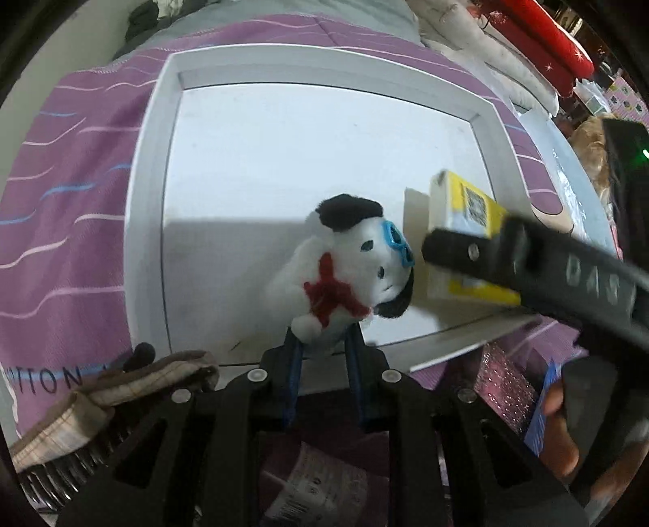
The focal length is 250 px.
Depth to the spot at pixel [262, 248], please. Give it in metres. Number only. 0.13
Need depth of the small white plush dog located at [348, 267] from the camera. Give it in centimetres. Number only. 11
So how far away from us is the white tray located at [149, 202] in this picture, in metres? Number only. 0.11
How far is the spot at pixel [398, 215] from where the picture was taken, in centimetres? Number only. 15
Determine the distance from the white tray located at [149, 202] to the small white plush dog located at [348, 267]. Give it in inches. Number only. 4
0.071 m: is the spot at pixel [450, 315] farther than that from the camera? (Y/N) Y
